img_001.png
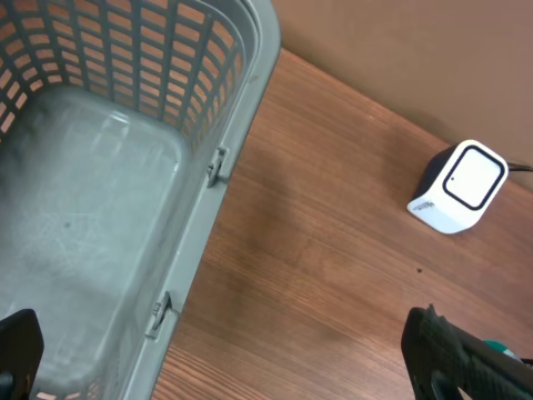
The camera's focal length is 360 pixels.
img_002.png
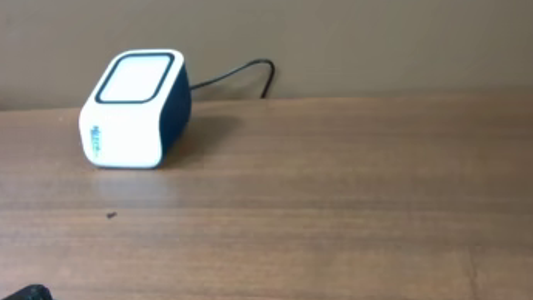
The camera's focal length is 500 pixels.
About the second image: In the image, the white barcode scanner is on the left.
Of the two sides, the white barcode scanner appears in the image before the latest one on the right.
